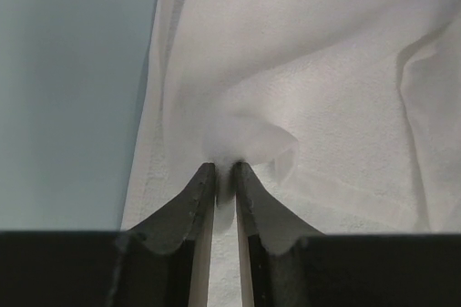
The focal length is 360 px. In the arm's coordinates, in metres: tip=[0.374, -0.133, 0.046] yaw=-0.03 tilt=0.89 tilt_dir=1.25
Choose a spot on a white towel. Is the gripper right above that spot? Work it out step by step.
White towel: at (298, 74)
Going straight down, the gripper lands at: (204, 163)
Error right in the image ~ 0.051 m
Error up in the image ~ 0.044 m
Image right, in the arm's axes = (cos(yaw), sin(yaw)) = (cos(-0.03), sin(-0.03)) = (1.000, -0.030)
Image up, in the arm's axes = (-sin(yaw), cos(yaw)) = (0.030, 1.000)
Move = error right * image right + error up * image up = 0.051 * (1.000, -0.030) + 0.044 * (0.030, 1.000) = (0.052, 0.042) m
Goal = tip + move = (0.374, -0.133) + (0.052, 0.042) = (0.426, -0.091) m
Distance to move = sqrt(0.052**2 + 0.042**2) = 0.067 m
Lined up (within 0.02 m)? 0.067 >= 0.02, so no
